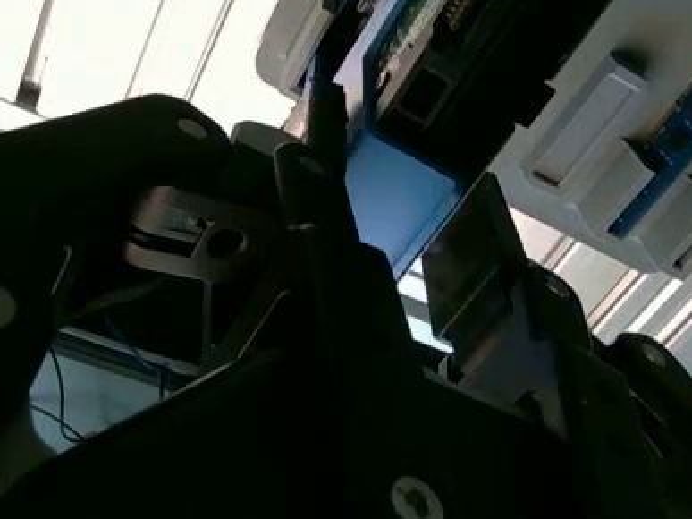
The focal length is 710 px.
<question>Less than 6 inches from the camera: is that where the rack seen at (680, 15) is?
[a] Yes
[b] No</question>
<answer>b</answer>
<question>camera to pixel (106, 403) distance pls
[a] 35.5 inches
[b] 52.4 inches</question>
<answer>b</answer>
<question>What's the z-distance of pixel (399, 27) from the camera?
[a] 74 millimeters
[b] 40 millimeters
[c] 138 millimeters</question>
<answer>c</answer>
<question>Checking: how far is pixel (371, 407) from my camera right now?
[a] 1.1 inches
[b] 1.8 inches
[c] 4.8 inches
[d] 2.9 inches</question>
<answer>d</answer>
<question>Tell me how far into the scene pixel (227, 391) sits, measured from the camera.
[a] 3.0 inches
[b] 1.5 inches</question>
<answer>a</answer>
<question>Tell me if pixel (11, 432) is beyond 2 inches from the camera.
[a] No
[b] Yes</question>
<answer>b</answer>
